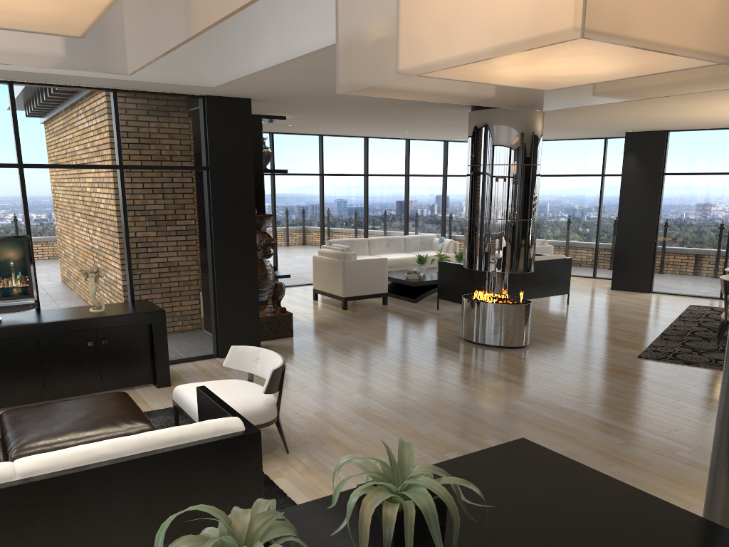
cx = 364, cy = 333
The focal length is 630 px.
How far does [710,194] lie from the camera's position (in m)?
10.3

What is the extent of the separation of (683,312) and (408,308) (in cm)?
407

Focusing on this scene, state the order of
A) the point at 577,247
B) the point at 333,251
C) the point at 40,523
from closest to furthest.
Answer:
the point at 40,523 → the point at 333,251 → the point at 577,247

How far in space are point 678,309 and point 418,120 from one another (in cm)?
491

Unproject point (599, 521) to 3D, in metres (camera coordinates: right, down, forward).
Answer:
(0.58, 0.46, 1.56)

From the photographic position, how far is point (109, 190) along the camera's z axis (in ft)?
19.9

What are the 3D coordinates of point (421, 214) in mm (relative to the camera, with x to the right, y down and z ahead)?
(1193, -2490, 13079)

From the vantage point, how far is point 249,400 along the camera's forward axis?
428 cm

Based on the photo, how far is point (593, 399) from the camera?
18.4ft

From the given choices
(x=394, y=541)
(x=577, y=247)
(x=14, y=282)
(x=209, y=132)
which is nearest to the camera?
(x=394, y=541)

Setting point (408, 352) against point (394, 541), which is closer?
point (394, 541)

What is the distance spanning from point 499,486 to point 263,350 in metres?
3.19

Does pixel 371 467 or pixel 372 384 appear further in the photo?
pixel 372 384

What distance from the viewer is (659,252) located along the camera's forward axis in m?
10.9

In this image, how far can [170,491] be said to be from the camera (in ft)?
9.11

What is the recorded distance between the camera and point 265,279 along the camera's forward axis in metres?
7.65

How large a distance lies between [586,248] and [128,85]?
9.76 metres

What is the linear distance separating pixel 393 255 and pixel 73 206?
694 centimetres

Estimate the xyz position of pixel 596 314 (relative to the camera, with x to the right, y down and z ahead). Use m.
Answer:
(3.42, -0.28, 9.27)

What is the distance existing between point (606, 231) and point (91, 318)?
10229 millimetres

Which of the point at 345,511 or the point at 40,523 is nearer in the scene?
the point at 345,511

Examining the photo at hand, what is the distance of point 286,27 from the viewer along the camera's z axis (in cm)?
446

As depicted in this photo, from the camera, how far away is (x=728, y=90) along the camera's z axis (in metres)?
5.96
